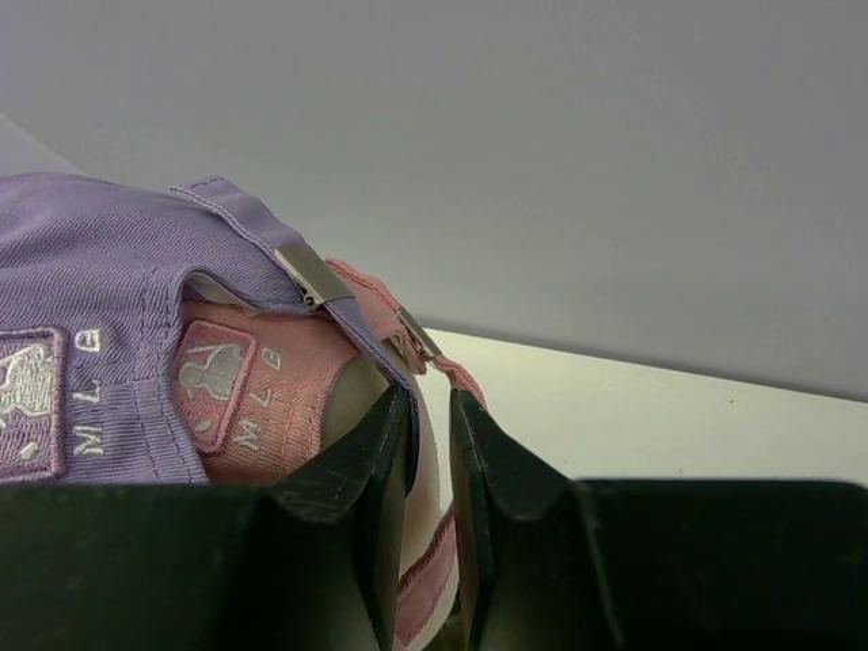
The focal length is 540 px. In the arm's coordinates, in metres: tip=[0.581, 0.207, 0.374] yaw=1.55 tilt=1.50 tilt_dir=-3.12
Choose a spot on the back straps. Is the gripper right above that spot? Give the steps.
Back straps: pixel (312, 277)
Going straight down, the gripper lands at: (420, 390)
Error right in the image ≈ -0.010 m
Error up in the image ≈ 0.017 m
Image right, in the arm's axes = (cos(yaw), sin(yaw)) = (cos(1.55), sin(1.55)) = (0.021, 1.000)
Image up, in the arm's axes = (-sin(yaw), cos(yaw)) = (-1.000, 0.021)
Move = error right × image right + error up × image up = -0.010 × (0.021, 1.000) + 0.017 × (-1.000, 0.021) = (-0.017, -0.010) m
New position = tip + move = (0.581, 0.207) + (-0.017, -0.010) = (0.564, 0.197) m
Distance to move = √((-0.017)² + (-0.010)²) = 0.01972 m
Lined up (within 0.02 m)? 0.01972 < 0.02, so yes
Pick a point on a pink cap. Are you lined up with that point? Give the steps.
Pink cap: pixel (271, 392)
Going straight down, the gripper lands at: (420, 390)
Error right in the image ≈ -0.018 m
Error up in the image ≈ -0.014 m
Image right, in the arm's axes = (cos(yaw), sin(yaw)) = (cos(1.55), sin(1.55)) = (0.021, 1.000)
Image up, in the arm's axes = (-sin(yaw), cos(yaw)) = (-1.000, 0.021)
Move = error right × image right + error up × image up = -0.018 × (0.021, 1.000) + (-0.014) × (-1.000, 0.021) = (0.014, -0.018) m
New position = tip + move = (0.581, 0.207) + (0.014, -0.018) = (0.595, 0.189) m
Distance to move = √(0.014² + (-0.018)²) = 0.023 m
Lined up (within 0.02 m)? 0.023 ≥ 0.02, so no
